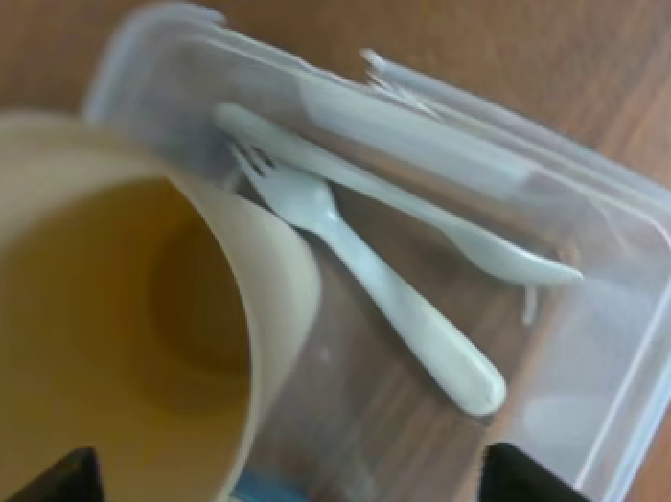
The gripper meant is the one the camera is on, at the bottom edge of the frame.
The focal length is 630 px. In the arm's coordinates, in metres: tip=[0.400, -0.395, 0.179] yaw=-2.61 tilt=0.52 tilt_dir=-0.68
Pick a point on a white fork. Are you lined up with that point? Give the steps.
White fork: at (294, 190)
Spot straight below the gripper: (378, 347)
Offset right in the picture ~ -0.036 m
Offset up in the picture ~ 0.067 m
Picture right, in the arm's axes = (cos(yaw), sin(yaw)) = (cos(-2.61), sin(-2.61)) = (-0.862, -0.507)
Picture up, in the arm's axes = (-sin(yaw), cos(yaw)) = (0.507, -0.862)
Move = offset right * picture right + offset up * picture up = -0.036 * (-0.862, -0.507) + 0.067 * (0.507, -0.862) = (0.065, -0.040) m
New position = tip + move = (0.400, -0.395) + (0.065, -0.040) = (0.465, -0.435) m
Length of the move = sqrt(0.065**2 + (-0.040)**2) = 0.076 m
Lined up (within 0.02 m)? 0.076 >= 0.02, so no
